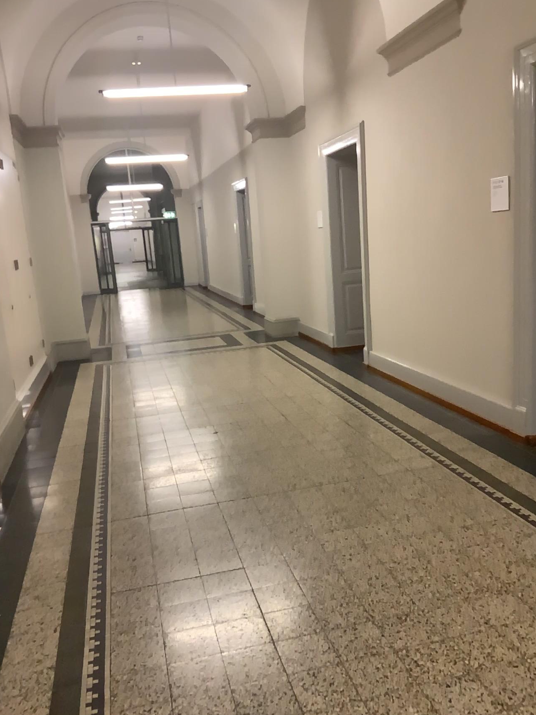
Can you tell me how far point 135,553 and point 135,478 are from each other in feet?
3.47

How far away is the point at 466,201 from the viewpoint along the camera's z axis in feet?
15.8

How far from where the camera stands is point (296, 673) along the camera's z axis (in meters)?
2.32

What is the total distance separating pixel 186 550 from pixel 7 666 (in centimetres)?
100

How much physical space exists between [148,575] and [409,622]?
1203mm

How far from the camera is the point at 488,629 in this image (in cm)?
247

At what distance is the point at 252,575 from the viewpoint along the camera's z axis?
3.00m

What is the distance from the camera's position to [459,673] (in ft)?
7.37

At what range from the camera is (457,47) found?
4.73 metres

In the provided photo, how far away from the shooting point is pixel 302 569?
302 centimetres

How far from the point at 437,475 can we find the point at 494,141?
2.23 m

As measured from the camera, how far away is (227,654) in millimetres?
2449

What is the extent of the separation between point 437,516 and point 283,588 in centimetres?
101

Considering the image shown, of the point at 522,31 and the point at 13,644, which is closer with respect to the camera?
the point at 13,644

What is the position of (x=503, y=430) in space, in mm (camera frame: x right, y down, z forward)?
(1653, 516, 4671)

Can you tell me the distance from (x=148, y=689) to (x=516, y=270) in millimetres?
3267

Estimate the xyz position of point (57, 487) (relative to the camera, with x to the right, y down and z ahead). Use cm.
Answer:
(-133, 82, 424)

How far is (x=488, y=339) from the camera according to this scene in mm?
4810

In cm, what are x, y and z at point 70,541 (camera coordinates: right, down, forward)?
(-103, 95, 348)
